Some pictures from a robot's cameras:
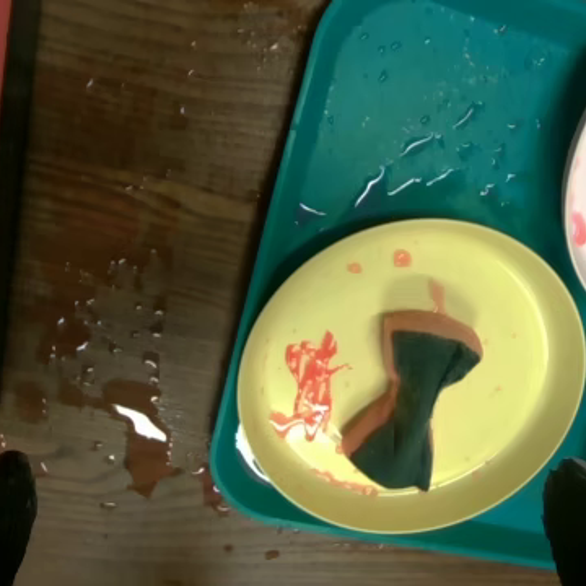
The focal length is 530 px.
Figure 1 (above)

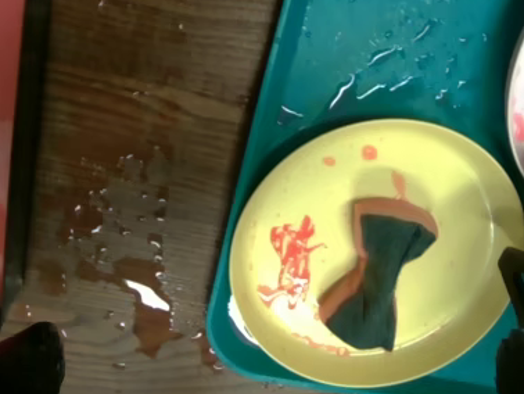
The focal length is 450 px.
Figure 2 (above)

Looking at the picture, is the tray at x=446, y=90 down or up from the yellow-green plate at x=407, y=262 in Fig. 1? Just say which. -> Up
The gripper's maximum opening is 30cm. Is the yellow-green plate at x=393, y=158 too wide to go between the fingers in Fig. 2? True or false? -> False
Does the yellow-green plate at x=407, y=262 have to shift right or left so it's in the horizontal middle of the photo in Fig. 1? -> Left
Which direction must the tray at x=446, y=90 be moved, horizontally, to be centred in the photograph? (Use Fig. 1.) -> Left
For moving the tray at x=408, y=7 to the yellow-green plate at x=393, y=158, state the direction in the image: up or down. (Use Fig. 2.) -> Down
